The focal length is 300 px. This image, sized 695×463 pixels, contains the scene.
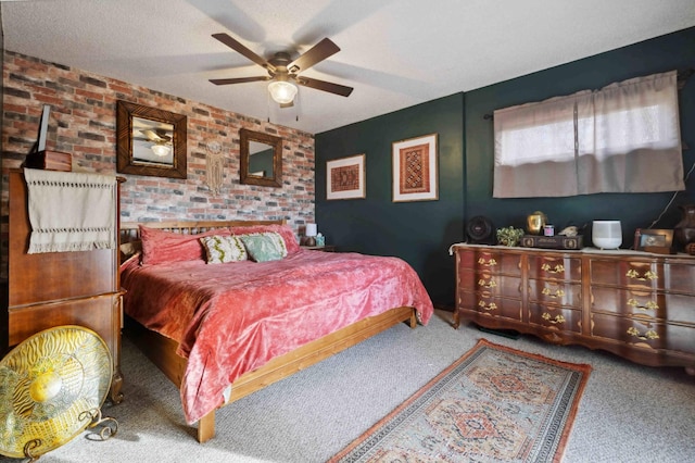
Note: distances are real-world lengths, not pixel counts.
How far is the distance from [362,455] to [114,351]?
5.41 ft

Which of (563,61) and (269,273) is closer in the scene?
(269,273)

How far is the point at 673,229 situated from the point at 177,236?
452cm

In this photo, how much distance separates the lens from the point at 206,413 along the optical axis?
159cm

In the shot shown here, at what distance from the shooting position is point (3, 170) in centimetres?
268

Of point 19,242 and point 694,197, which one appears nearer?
point 19,242

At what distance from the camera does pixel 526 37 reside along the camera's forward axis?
259 centimetres

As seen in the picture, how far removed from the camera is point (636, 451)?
4.95ft

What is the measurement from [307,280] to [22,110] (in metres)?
3.21

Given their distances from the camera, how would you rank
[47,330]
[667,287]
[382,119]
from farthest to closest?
[382,119] > [667,287] > [47,330]

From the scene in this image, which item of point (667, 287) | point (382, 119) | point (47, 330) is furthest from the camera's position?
point (382, 119)

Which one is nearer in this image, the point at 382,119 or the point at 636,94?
the point at 636,94

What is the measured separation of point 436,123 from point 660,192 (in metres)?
2.35

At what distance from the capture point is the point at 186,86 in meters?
3.53

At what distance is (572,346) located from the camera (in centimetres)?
278

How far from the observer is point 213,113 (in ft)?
13.6

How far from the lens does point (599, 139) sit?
112 inches

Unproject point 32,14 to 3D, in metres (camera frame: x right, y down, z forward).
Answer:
(-2.40, -1.65, 2.27)

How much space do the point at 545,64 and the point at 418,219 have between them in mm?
2180

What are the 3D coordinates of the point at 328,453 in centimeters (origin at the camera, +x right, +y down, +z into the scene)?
(-10, 113, 152)

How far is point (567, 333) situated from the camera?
8.55 ft

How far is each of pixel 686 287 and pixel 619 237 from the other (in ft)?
1.84

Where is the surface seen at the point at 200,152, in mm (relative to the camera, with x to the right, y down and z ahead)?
(-1999, -1069, 4051)
